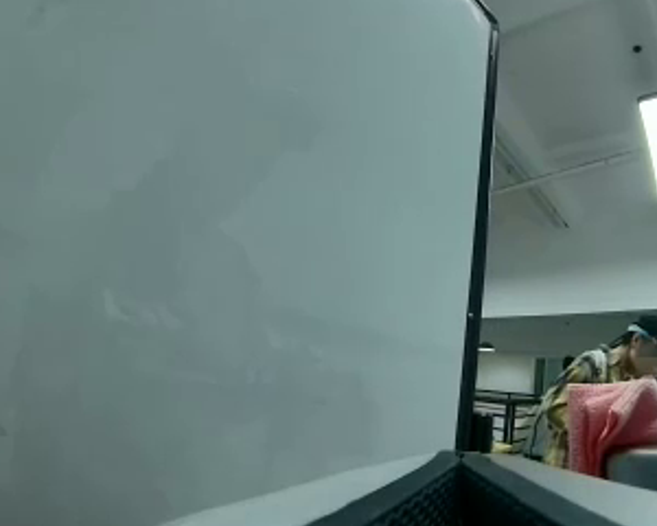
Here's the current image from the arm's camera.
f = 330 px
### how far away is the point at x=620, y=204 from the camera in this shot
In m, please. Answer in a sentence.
The point at x=620, y=204 lies at roughly 2.774 meters from the camera.

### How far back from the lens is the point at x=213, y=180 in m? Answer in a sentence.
Measured from the camera, the point at x=213, y=180 is 0.194 meters away.

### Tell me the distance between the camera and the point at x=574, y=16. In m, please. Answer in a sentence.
Looking through the camera, the point at x=574, y=16 is about 1.483 meters away.

